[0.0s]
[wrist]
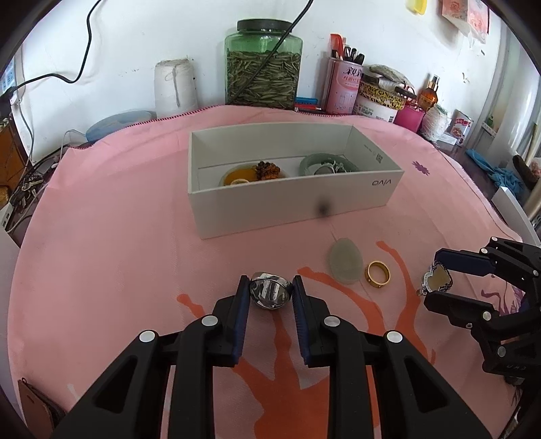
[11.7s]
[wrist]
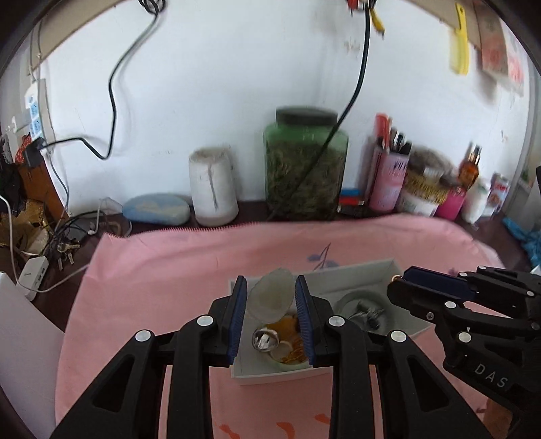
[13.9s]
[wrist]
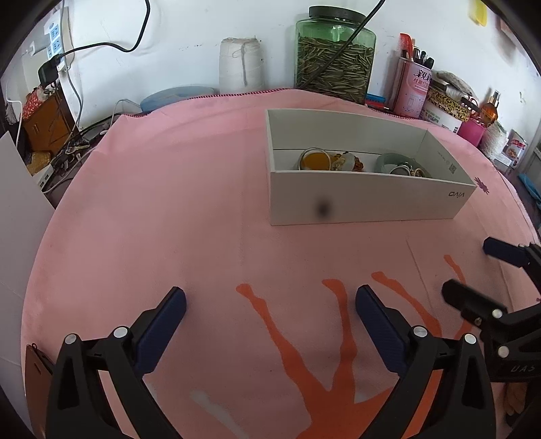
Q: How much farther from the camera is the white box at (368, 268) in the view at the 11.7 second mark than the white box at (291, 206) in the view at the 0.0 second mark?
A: 5.7 centimetres
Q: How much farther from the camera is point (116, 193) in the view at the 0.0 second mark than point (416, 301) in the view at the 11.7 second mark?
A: 8.2 centimetres
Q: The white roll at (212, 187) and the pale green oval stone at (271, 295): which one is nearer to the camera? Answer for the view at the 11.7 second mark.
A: the pale green oval stone
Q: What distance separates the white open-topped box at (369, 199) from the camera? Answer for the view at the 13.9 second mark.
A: about 12.5 centimetres
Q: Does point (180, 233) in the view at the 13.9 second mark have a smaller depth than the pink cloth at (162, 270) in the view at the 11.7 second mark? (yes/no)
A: yes
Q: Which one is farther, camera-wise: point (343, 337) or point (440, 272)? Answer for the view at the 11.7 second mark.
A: point (440, 272)
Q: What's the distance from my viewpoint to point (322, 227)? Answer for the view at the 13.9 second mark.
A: about 14.3 centimetres
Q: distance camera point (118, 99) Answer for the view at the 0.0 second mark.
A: about 25.4 centimetres
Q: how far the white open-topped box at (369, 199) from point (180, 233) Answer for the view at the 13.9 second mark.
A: about 13.2 centimetres
